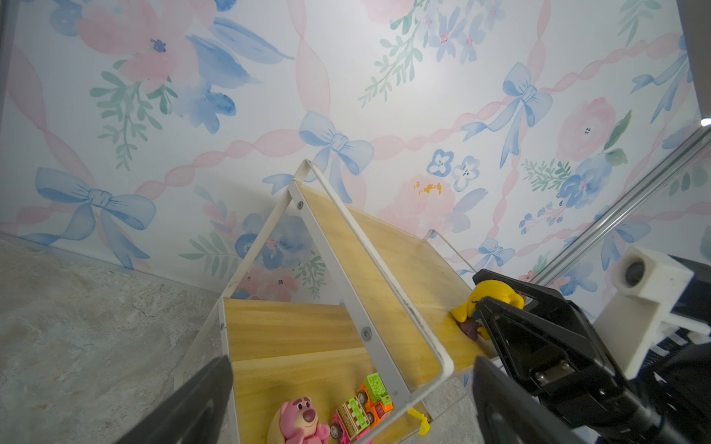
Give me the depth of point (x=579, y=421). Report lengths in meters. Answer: About 0.191m.
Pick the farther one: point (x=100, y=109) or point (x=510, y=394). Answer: Point (x=100, y=109).
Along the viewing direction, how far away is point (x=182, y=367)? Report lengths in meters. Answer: About 0.359m.
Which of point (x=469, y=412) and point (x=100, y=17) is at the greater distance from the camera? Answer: Point (x=469, y=412).
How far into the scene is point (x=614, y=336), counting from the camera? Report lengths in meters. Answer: About 0.197m.
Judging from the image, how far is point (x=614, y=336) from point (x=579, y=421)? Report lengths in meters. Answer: About 0.068m.
